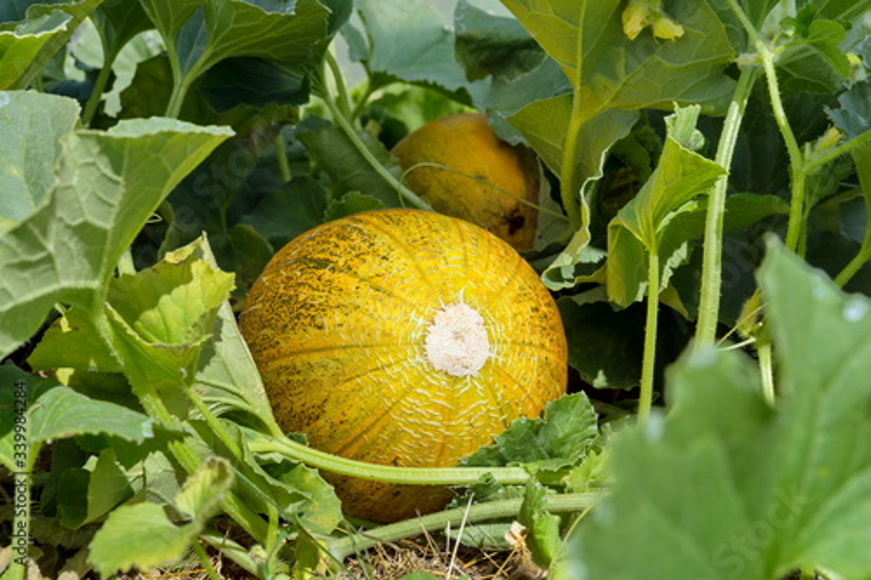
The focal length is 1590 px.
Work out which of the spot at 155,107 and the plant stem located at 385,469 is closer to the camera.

The plant stem located at 385,469 is in front.

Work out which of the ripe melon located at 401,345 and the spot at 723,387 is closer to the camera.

The spot at 723,387 is in front.

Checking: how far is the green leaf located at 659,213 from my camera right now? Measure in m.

That's 0.846 m.

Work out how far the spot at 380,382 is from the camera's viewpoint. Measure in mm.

Looks like 863 mm.

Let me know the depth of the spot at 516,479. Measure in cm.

The depth is 83.9 cm.

